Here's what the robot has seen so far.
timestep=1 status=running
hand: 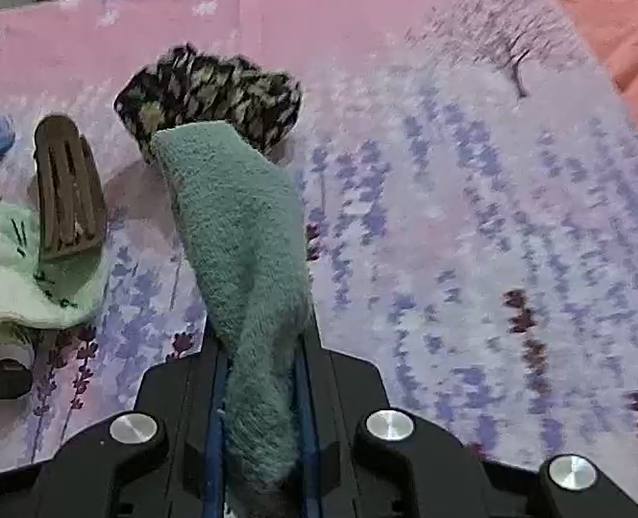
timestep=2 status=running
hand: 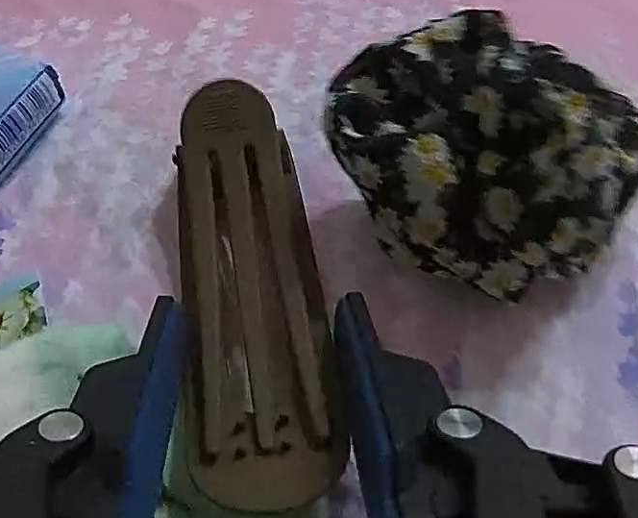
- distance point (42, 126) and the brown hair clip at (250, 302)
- About 3.6 in.
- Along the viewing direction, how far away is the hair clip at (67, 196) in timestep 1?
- About 10.0 in.
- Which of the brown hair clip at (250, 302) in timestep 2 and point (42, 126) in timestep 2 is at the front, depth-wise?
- The brown hair clip at (250, 302) in timestep 2.
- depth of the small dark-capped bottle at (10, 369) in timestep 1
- About 7.5 in.
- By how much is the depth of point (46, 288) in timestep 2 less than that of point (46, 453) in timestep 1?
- 1.8 in.
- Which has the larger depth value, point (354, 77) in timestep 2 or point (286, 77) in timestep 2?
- Point (286, 77) in timestep 2.
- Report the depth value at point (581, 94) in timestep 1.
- About 11.5 in.
